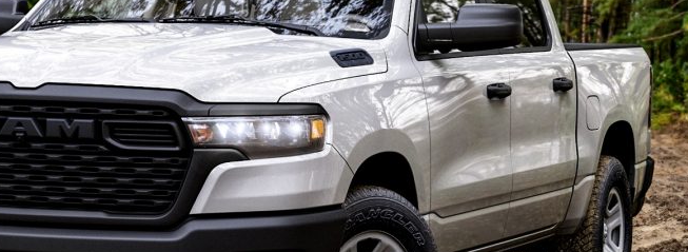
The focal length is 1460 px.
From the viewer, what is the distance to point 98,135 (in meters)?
5.24

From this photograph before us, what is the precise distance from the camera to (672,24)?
40076 millimetres

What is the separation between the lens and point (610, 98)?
332 inches

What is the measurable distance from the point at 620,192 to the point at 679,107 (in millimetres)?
30905

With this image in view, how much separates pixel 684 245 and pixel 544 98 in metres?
4.70

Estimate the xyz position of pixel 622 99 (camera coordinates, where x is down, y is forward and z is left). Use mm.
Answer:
(-159, 8650, -1665)

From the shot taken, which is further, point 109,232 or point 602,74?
point 602,74

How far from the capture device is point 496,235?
7.14 meters

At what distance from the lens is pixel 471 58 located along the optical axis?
6.88 m

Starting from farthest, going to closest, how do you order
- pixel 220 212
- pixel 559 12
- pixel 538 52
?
pixel 559 12, pixel 538 52, pixel 220 212

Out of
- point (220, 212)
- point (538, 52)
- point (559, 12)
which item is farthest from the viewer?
point (559, 12)

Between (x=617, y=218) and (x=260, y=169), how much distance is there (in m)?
4.16

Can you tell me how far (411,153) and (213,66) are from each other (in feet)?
3.57

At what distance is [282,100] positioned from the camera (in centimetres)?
533

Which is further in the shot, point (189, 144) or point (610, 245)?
point (610, 245)

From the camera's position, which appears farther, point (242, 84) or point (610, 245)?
point (610, 245)

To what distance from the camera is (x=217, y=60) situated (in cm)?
556

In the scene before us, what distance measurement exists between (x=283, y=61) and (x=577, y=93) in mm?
2753

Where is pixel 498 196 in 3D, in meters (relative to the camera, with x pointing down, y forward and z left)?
(0.34, 7.03, -0.75)

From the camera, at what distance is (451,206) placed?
6600mm

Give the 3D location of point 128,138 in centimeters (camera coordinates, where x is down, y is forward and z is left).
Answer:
(5, 523, 77)

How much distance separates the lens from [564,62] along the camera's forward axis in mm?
7852

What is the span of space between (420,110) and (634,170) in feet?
10.4
